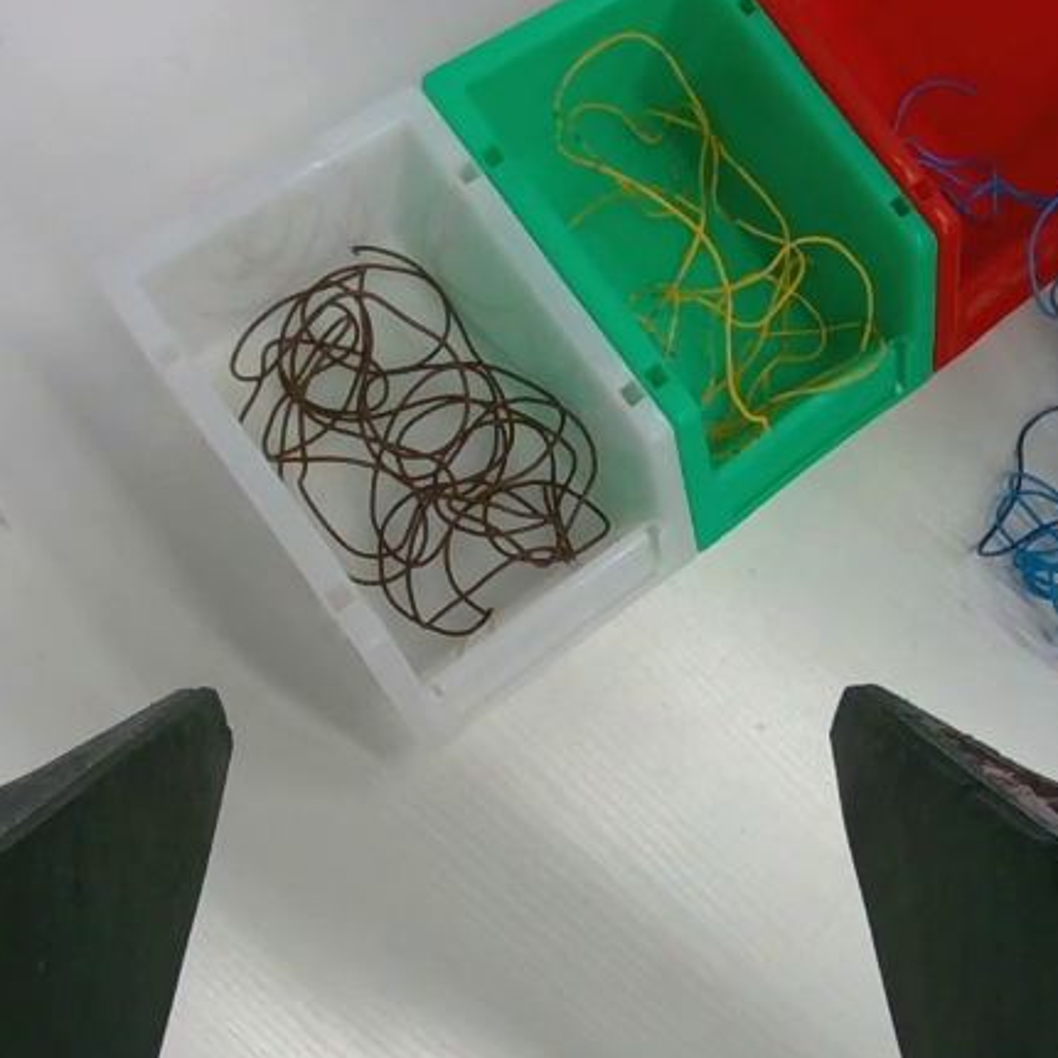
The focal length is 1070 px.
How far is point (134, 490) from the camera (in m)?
0.382
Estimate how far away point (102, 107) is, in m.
0.403
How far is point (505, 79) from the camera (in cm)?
35.6
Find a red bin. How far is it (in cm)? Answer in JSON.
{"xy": [1012, 38], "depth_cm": 42.2}
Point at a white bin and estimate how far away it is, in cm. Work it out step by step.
Pixel: (382, 188)
Endpoints: (257, 181), (580, 634)
Size in the image = sqrt((580 - 257)^2 + (634 - 181)^2) = 556 px
Real size: about 17.9 cm
Depth = focal length * real size / size in the image = 1070 * 17.9 / 556 = 34.4 cm
